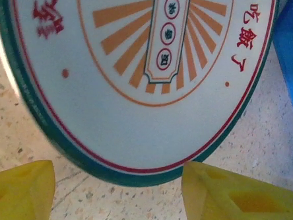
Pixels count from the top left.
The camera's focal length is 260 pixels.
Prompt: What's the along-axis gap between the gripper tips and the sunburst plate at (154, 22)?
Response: 5.3 centimeters

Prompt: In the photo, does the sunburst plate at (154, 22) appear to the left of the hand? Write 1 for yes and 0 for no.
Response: 0

